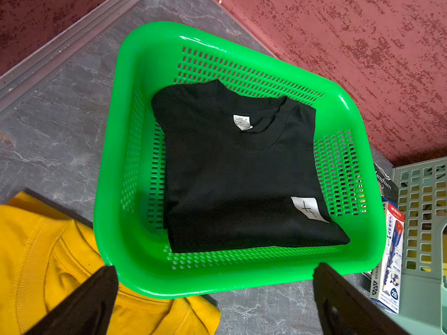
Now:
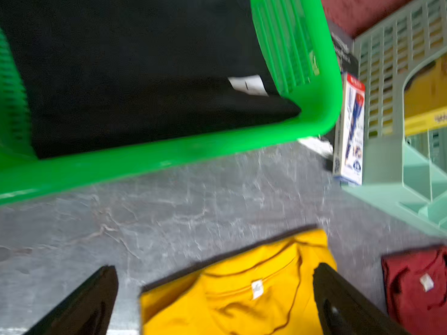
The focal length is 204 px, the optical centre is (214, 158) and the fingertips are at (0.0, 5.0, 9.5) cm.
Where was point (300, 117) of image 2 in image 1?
[349, 249]
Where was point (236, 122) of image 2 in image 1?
[298, 241]
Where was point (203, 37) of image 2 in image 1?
[277, 163]
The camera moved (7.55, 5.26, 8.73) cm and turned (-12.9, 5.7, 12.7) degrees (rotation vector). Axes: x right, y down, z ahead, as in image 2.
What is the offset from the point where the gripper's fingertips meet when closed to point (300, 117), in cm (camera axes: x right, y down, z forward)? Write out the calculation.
Match in image 1: (349, 249)
Lens distortion: small, but non-square pixels can throw off triangulation
Depth ≈ 23.6 cm
Right of the camera ≈ 10.0 cm
Down from the camera ≈ -4.4 cm
Offset = (right, down, depth) - fingertips = (10.0, -4.4, 23.6) - (0.0, 5.0, 9.5) = (10.0, -9.4, 14.1) cm
Would the fingertips close on that exact spot? no
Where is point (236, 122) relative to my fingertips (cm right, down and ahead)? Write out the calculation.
Match in image 1: (298, 241)
Lens distortion: small, but non-square pixels can throw off triangulation
Depth ≈ 21.6 cm
Right of the camera ≈ 2.4 cm
Down from the camera ≈ -3.5 cm
Offset = (right, down, depth) - fingertips = (2.4, -3.5, 21.6) - (0.0, 5.0, 9.5) = (2.4, -8.5, 12.1) cm
Would the fingertips close on that exact spot? no
